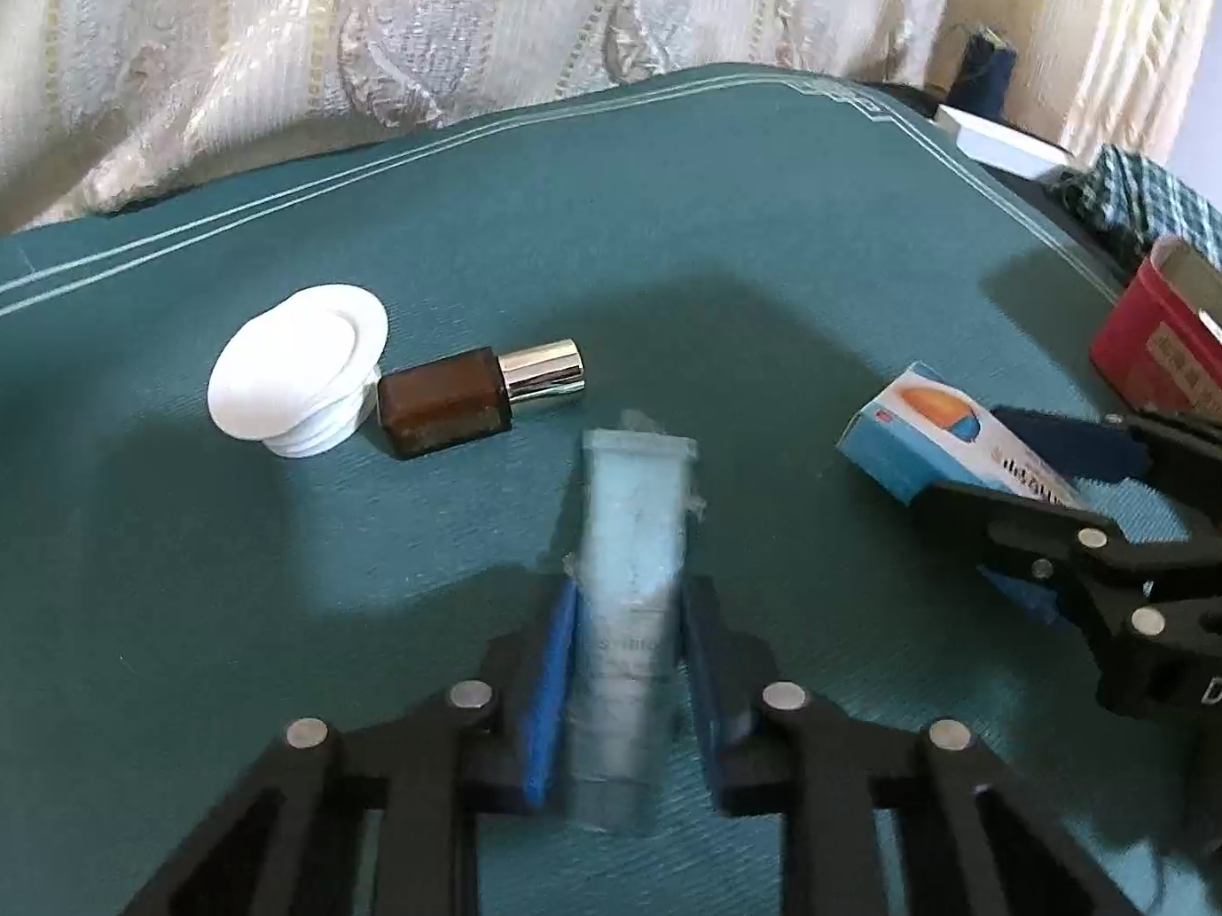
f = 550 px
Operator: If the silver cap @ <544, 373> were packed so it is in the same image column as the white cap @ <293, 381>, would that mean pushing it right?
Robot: no
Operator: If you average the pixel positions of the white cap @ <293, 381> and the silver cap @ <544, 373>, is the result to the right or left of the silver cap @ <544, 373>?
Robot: left
